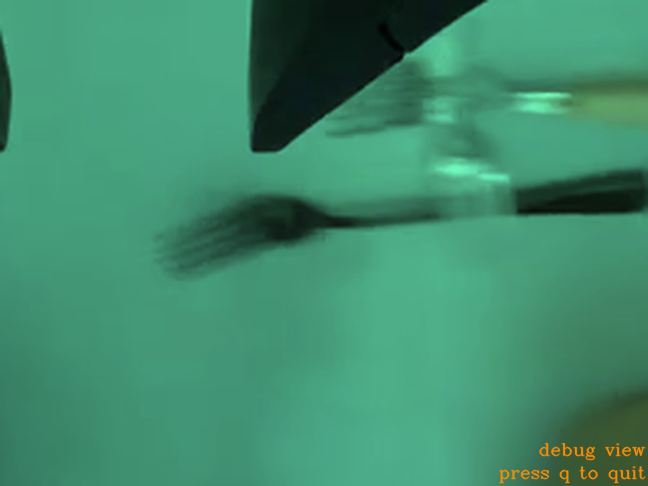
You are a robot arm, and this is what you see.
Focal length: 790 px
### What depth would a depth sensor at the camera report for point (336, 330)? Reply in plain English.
Relative to the camera, point (336, 330) sits at a depth of 40.2 cm.

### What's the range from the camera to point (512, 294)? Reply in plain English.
The scene depth at point (512, 294) is 38.9 cm.

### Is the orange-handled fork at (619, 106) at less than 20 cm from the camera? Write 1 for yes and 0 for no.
0

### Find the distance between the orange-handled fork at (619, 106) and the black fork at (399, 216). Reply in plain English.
distance from the orange-handled fork at (619, 106) to the black fork at (399, 216) is roughly 9.6 cm

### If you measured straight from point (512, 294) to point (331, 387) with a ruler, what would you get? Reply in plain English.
A straight line from point (512, 294) to point (331, 387) would be 10.5 cm long.

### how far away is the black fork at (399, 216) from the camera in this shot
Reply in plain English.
Seen from the camera, the black fork at (399, 216) lies at a depth of 36.1 cm.

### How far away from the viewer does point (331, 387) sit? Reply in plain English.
The scene depth at point (331, 387) is 42.5 cm.

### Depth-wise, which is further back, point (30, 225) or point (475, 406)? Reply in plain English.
In terms of distance to the camera, between point (30, 225) and point (475, 406) the larger belongs to point (475, 406).

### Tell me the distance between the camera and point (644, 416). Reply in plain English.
From where the picture was taken, point (644, 416) is about 41.8 cm away.

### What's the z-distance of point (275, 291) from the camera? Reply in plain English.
Measured from the camera, point (275, 291) is 38.7 cm away.

